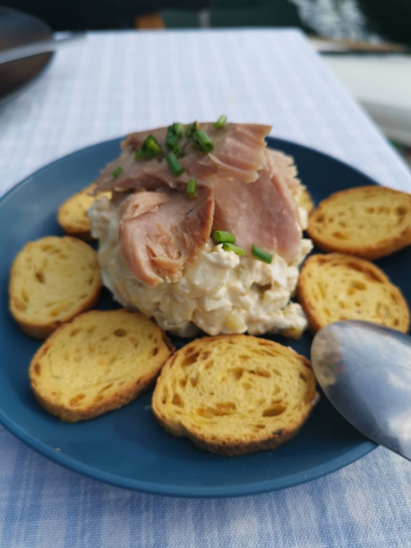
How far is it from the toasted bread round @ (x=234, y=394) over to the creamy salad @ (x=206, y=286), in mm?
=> 46 millimetres
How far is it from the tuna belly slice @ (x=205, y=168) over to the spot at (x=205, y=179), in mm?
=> 5 millimetres
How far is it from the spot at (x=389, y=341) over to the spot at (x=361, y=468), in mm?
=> 52 millimetres
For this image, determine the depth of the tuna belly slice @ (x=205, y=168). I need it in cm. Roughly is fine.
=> 31 centimetres
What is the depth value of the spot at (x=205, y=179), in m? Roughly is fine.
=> 0.31 metres
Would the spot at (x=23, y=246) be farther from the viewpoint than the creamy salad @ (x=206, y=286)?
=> yes
